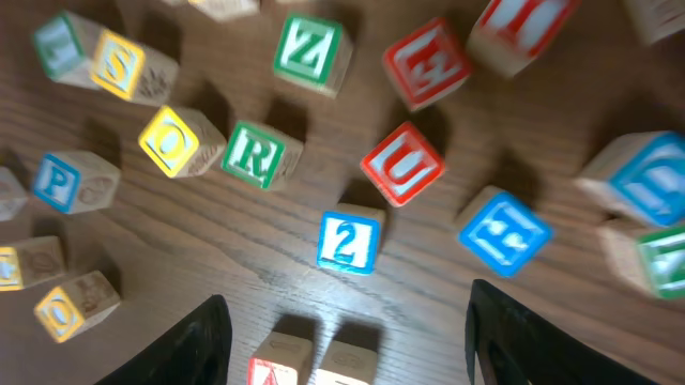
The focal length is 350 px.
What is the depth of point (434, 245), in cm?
19.5
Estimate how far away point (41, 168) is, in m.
0.213
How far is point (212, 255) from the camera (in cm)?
22.7
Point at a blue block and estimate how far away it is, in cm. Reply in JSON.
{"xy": [350, 231], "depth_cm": 17.4}
